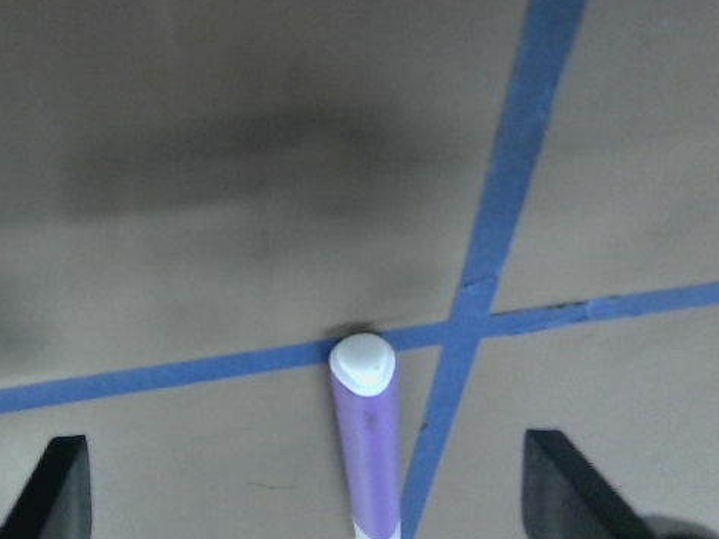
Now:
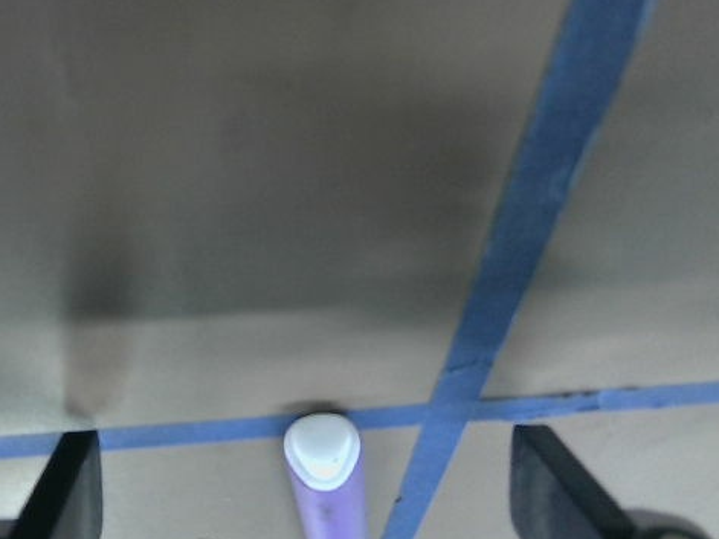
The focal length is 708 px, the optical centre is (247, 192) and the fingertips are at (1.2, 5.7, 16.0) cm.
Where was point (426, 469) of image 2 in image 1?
[447, 392]
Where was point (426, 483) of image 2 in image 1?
[447, 407]
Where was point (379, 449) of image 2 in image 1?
[406, 373]
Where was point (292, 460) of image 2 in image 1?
[338, 373]
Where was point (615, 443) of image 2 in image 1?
[603, 355]
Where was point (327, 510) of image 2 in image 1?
[371, 419]
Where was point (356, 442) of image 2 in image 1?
[391, 354]
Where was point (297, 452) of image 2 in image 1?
[343, 365]
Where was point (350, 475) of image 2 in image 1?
[389, 383]
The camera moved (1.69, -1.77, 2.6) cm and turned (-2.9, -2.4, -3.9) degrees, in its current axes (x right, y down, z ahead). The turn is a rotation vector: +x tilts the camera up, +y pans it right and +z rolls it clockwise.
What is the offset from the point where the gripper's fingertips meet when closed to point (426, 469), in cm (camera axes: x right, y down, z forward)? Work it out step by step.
Same point in image 1: (447, 392)
Lens distortion: small
With the camera's turn undone = (447, 392) rotated by (2.9, 2.4, 3.9) degrees = (464, 370)
Shift in y = 370 - 469 = -99 px
Pixels from centre = 370 - 192 = 178 px
Depth = (focal length * move down - pixels from centre * move ahead) / shift = (708 * (-1.77) - 178 * 2.6) / (-99) = (-1253.16 - 462.8) / (-99) = -1715.96 / (-99) = 17.3 cm
Right of the camera = (x - centre x) * depth / focal length = (426 - 247) * 17.3 / 708 = 4.4 cm
Down from the camera = (y - centre y) * depth / focal length = (469 - 192) * 17.3 / 708 = 6.8 cm
Offset = (right, down, depth) - fingertips = (4.4, 6.8, 17.3) - (1.2, 5.7, 16.0) = (3.2, 1.1, 1.3) cm
Between the fingers? maybe
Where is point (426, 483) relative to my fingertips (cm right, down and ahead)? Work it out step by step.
Same point in image 1: (447, 407)
Lens distortion: small
With the camera's turn undone = (447, 407) rotated by (2.9, 2.4, 3.9) degrees = (462, 385)
Shift in y = 385 - 483 = -98 px
Pixels from centre = 385 - 192 = 193 px
Depth = (focal length * move down - pixels from centre * move ahead) / shift = (708 * (-1.77) - 193 * 2.6) / (-98) = (-1253.16 - 501.8) / (-98) = -1754.96 / (-98) = 17.9 cm
Right of the camera = (x - centre x) * depth / focal length = (426 - 247) * 17.9 / 708 = 4.5 cm
Down from the camera = (y - centre y) * depth / focal length = (483 - 192) * 17.9 / 708 = 7.4 cm
Offset = (right, down, depth) - fingertips = (4.5, 7.4, 17.9) - (1.2, 5.7, 16.0) = (3.3, 1.7, 1.9) cm
Between the fingers? no
